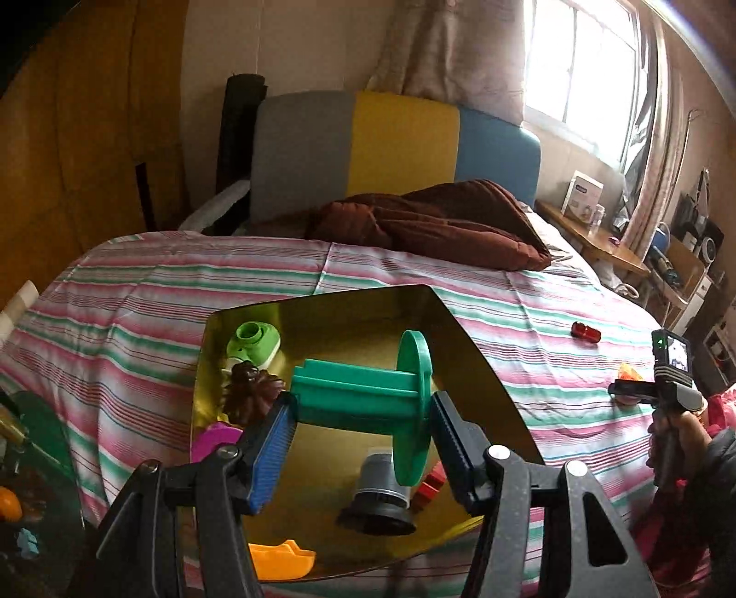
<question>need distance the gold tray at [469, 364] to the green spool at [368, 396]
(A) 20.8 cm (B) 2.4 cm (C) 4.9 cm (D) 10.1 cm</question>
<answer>A</answer>
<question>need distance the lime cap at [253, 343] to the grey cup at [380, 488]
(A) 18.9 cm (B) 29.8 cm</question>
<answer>A</answer>
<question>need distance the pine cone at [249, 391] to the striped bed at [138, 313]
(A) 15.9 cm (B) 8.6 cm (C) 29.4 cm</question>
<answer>C</answer>
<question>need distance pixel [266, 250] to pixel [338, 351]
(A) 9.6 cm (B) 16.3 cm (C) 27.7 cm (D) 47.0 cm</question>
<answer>C</answer>
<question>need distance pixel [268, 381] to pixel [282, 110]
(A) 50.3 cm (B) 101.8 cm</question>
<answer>B</answer>
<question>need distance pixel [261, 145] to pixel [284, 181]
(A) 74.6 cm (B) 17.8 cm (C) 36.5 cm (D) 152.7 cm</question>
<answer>B</answer>
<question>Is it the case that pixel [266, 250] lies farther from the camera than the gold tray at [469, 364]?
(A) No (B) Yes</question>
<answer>B</answer>
